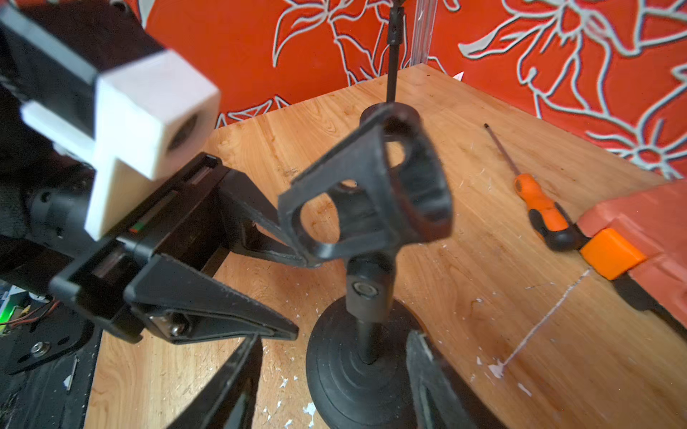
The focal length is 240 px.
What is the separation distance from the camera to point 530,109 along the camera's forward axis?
0.479 metres

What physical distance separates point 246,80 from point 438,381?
2.031 feet

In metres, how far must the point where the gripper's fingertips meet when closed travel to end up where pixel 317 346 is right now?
0.144

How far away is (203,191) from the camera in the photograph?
139mm

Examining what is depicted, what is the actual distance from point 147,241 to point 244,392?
3.09 inches

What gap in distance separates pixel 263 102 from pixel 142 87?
0.574 metres

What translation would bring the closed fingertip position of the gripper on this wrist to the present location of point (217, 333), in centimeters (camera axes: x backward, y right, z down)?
(-3.5, -6.5, 1.2)

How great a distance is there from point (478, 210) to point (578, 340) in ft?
0.505

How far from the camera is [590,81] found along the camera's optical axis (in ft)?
1.272

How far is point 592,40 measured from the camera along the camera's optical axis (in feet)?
1.215

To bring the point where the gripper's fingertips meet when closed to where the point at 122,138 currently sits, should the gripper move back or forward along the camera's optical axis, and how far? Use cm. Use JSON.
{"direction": "back", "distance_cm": 2.0}

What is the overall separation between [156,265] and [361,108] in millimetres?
499

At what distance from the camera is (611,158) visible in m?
0.359

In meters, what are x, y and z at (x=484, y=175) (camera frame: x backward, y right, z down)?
(-0.361, 0.223, -0.047)

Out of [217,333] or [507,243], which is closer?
[217,333]

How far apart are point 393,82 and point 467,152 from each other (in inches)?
6.58

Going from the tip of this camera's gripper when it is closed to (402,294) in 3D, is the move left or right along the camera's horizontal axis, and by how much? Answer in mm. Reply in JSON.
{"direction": "right", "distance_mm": 71}

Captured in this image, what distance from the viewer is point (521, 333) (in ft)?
0.739

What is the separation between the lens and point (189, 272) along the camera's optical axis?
4.48 inches

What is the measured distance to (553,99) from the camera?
43.9 cm

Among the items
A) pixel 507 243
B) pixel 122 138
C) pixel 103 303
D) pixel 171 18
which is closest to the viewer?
pixel 122 138

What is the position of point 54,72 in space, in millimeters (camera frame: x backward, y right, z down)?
(-69, -82, -37)

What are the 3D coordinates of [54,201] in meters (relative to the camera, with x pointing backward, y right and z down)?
(-0.127, -0.149, -0.004)

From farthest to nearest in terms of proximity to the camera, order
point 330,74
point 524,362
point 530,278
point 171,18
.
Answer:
point 330,74 → point 171,18 → point 530,278 → point 524,362

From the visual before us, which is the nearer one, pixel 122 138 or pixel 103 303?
pixel 122 138

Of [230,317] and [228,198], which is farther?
[228,198]

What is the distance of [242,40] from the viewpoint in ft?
1.642
